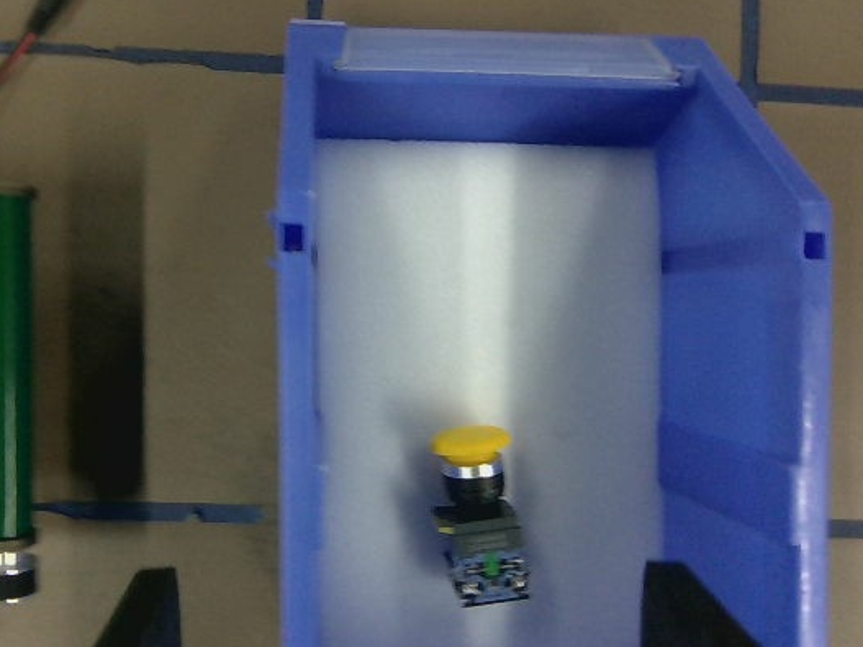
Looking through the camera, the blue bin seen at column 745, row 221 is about 34.4 centimeters away.
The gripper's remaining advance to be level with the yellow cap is 22.4 centimeters.
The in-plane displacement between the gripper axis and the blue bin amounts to 16.6 centimeters right and 7.6 centimeters up.
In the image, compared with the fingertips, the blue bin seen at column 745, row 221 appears higher.
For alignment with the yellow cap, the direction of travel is right.
